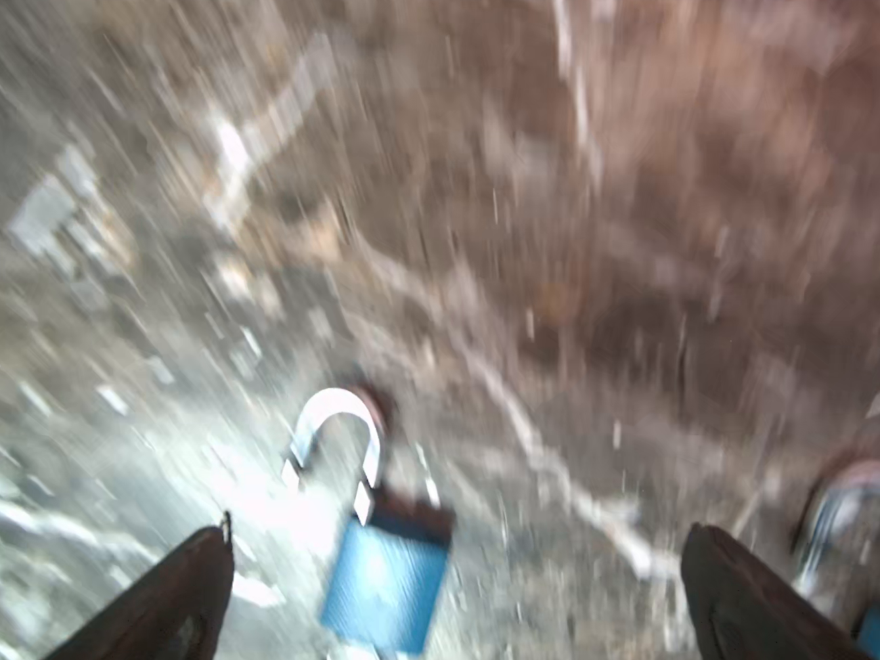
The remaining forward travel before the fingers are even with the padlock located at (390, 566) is 0.033 m.
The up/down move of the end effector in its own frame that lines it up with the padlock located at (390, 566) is 0.052 m down.
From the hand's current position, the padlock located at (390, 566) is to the left.
